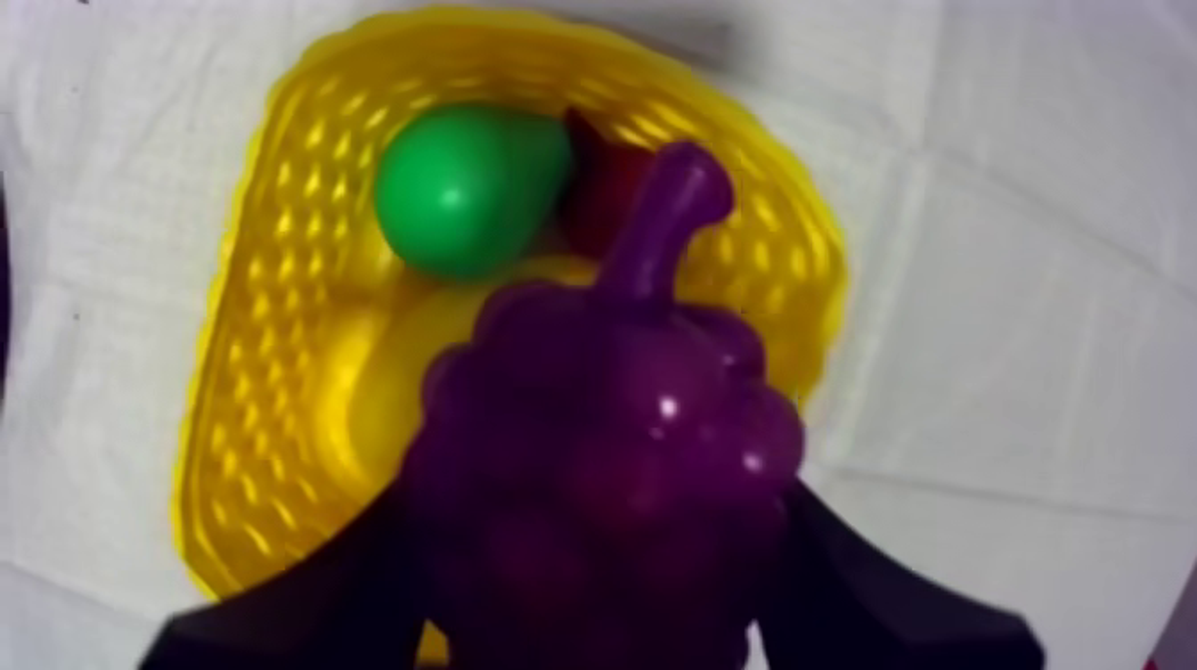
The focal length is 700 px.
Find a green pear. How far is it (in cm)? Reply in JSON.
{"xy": [467, 186], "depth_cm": 21.7}
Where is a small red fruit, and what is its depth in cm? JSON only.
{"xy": [602, 177], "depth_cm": 24.7}
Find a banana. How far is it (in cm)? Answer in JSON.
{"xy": [374, 392], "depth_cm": 26.2}
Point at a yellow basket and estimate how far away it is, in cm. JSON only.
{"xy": [268, 339], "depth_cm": 20.8}
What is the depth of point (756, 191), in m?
0.215
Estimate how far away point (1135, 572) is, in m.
0.434
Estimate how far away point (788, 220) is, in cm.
21.0
